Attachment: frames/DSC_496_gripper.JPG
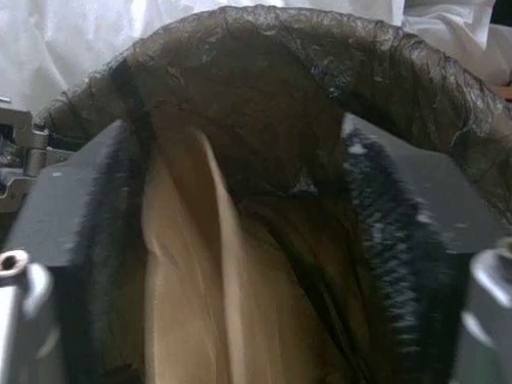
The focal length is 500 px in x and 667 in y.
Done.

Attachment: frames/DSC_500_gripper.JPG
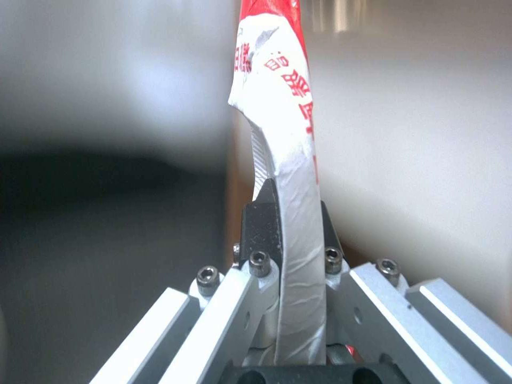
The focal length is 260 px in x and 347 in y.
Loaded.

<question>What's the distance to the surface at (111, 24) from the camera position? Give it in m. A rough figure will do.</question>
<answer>0.33 m.</answer>
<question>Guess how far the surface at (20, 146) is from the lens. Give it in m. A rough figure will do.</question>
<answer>0.31 m.</answer>
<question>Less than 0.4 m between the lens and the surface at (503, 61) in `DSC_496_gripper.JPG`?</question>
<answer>No.</answer>
